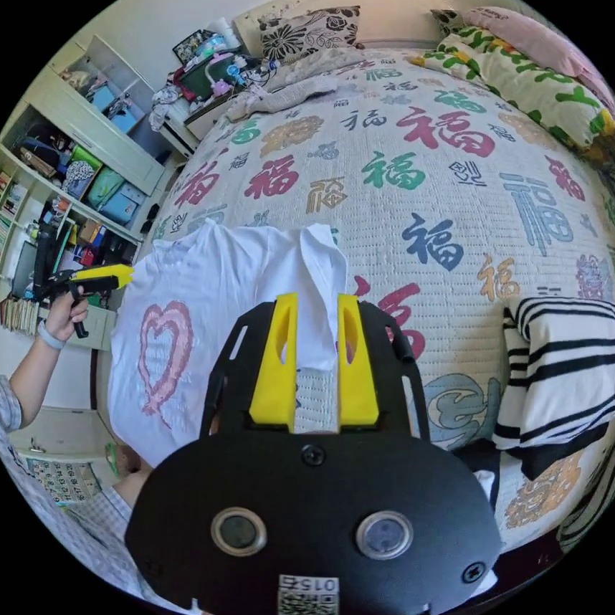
Between the point at (233, 370) and the pink heart at (161, 352), which is nearer the lens? The point at (233, 370)
What's the distance to the point at (158, 310) from the camera position, in millimetres? 413 millimeters
For this image, determine the depth of the point at (142, 382). Answer in millimetres. 391 millimeters
Need depth of the point at (213, 209) from the camera. Answer in millimetres. 432 millimeters
Find which of the point at (453, 259) and the point at (426, 142) lies farther from the camera. The point at (426, 142)
